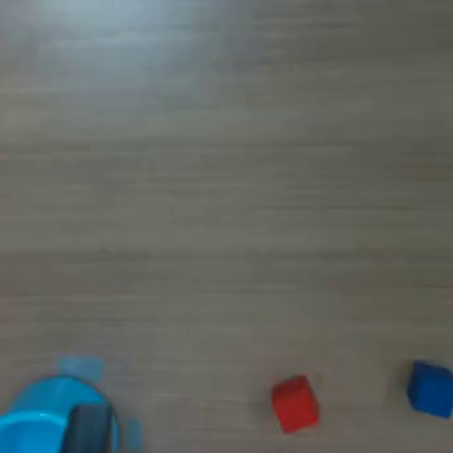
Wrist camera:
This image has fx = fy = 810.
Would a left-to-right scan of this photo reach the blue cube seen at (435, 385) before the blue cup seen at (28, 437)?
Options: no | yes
no

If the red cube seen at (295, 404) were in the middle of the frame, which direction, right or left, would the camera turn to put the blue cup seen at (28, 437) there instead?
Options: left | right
left

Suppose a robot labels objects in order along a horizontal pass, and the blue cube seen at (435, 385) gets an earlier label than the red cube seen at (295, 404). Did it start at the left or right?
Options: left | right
right

